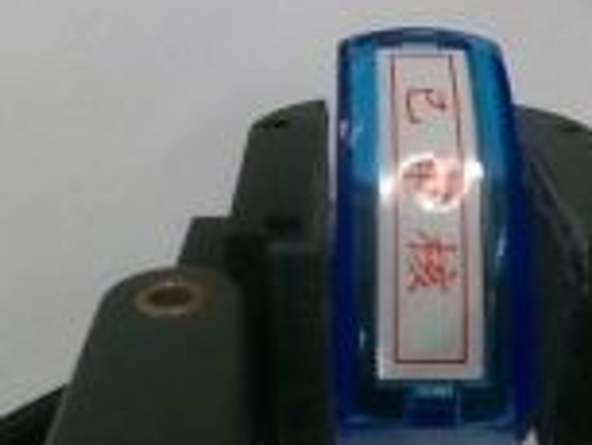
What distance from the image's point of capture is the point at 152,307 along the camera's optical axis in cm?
7.9

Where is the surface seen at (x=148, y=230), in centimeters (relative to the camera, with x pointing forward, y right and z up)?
(17.5, -3.0, -0.2)

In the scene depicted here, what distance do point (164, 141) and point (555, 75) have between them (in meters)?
0.089

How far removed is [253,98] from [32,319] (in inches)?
2.60

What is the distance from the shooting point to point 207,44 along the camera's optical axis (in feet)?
0.642

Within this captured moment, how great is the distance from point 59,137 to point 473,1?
0.100 m

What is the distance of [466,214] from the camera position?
91 millimetres

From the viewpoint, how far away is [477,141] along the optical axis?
0.093 meters

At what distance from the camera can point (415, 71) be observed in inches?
3.83

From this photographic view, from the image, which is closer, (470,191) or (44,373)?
(470,191)

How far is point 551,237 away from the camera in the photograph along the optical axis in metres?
0.089

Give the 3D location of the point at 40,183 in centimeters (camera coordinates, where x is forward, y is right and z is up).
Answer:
(18.0, -5.3, 0.8)

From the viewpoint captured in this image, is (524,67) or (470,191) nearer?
(470,191)

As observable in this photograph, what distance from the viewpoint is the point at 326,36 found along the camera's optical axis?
0.196 metres

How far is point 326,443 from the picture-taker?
91mm

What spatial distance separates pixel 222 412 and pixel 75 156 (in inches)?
5.05

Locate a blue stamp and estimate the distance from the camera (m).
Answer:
[419, 245], 0.090 m
